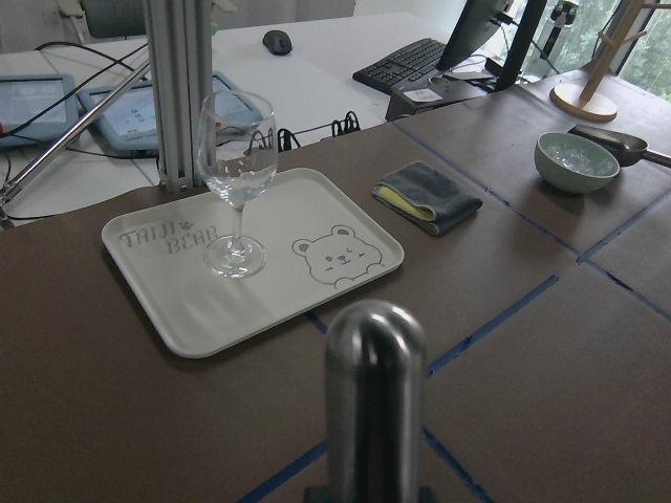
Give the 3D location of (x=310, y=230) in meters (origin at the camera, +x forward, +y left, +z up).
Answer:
(0.625, 0.032, 0.031)

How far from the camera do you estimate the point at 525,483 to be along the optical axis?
0.43 meters

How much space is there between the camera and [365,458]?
10.1cm

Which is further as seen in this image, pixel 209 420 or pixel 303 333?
pixel 303 333

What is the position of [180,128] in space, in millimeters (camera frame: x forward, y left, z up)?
(581, 185, 150)

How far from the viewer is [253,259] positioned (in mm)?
566

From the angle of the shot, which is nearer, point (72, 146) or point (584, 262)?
point (584, 262)

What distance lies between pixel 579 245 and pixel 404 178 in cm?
27.1

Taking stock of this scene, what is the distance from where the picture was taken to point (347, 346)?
0.10m

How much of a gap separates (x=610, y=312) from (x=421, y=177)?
31.3 cm

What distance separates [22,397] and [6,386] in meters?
0.02

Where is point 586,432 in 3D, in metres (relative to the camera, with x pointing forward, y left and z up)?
(0.483, -0.249, -0.177)

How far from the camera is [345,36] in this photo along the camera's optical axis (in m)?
1.43

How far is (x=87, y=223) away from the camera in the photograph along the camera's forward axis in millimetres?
565

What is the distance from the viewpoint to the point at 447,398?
482 mm

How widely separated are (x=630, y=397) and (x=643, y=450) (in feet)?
0.20

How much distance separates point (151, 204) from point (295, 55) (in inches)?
32.19

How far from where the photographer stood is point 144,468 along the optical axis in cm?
38.6

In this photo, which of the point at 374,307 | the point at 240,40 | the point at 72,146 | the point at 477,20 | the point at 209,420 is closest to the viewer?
the point at 374,307

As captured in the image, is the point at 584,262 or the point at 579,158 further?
the point at 579,158

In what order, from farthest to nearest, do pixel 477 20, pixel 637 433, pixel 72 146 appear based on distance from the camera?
1. pixel 477 20
2. pixel 72 146
3. pixel 637 433

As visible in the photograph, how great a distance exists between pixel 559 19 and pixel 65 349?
133.8 centimetres

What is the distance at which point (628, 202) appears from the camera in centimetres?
82.0
